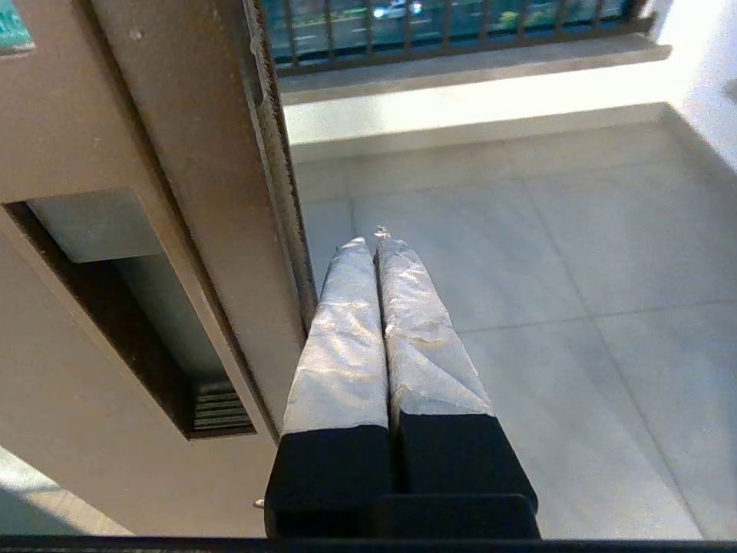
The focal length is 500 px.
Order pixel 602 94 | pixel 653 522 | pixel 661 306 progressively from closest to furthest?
pixel 653 522, pixel 661 306, pixel 602 94

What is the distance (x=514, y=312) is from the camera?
132.5 centimetres

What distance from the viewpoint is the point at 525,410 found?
116.4cm

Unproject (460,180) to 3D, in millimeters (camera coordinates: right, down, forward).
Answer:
(288, -307, 1628)

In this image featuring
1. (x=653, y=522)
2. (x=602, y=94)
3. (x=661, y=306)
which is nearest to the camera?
(x=653, y=522)

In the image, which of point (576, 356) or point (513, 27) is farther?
point (513, 27)

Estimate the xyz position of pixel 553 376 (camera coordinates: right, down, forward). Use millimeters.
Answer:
(435, 237, 1213)

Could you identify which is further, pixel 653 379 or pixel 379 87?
pixel 379 87

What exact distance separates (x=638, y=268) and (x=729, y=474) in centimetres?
53.9

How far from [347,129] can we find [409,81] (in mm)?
247

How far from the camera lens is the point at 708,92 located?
1591mm

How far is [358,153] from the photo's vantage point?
1714 millimetres

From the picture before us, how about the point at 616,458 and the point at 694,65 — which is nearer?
the point at 616,458

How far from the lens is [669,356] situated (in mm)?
1234

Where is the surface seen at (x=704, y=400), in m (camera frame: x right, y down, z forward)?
(0.747, 0.278, 1.166)

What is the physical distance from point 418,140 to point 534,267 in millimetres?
605

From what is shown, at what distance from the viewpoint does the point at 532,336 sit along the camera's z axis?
4.211 ft

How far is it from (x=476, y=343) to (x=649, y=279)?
0.51 m

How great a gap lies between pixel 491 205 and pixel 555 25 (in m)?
0.61

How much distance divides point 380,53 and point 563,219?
0.75m

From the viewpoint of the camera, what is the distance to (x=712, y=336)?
4.141 ft

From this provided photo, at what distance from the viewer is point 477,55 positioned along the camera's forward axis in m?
1.59

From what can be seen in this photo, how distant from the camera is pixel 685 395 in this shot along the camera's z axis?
3.854ft
